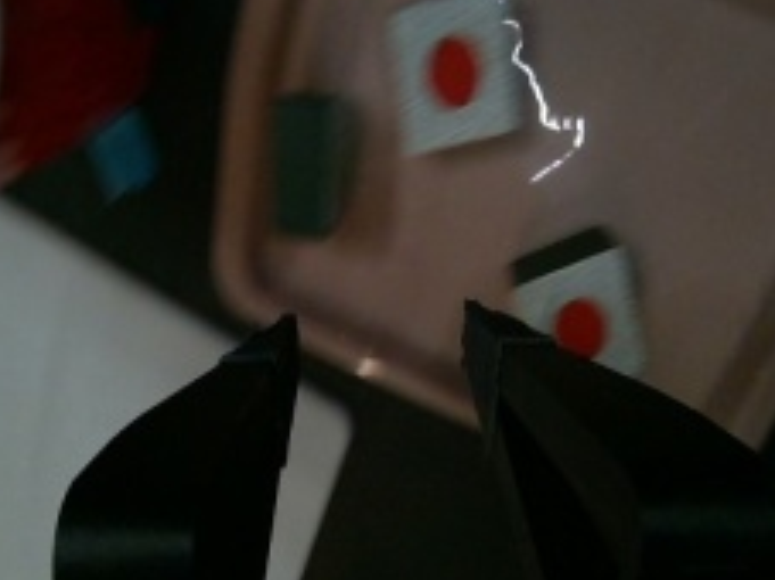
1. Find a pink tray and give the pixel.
(x=640, y=42)
